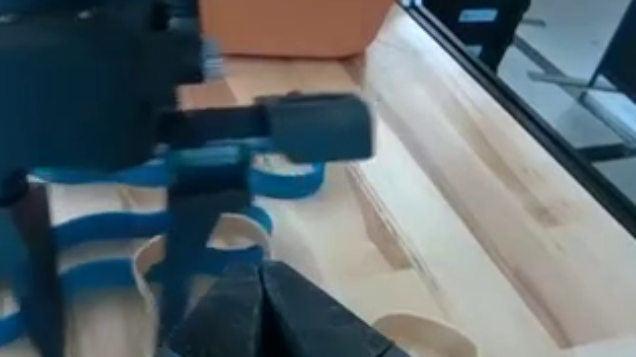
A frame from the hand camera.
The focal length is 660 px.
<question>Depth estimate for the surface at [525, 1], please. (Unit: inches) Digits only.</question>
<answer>29.2</answer>
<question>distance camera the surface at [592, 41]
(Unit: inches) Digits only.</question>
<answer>103.1</answer>
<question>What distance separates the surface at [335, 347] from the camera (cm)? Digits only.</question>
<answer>7.5</answer>
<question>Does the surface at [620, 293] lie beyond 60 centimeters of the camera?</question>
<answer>No.</answer>
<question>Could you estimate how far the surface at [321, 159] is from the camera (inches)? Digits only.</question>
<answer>8.1</answer>
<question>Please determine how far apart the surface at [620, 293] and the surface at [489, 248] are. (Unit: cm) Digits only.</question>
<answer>6.5</answer>
